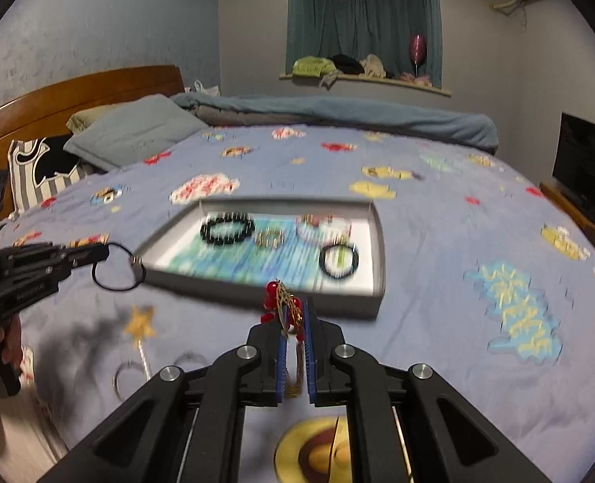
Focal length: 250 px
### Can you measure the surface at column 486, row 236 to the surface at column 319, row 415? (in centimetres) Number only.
36.7

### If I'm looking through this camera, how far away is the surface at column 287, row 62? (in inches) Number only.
74.2

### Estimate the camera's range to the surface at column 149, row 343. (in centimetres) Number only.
19.9

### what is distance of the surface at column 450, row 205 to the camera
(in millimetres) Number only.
411

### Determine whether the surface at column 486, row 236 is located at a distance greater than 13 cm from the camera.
Yes.

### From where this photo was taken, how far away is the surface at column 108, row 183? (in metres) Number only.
0.588

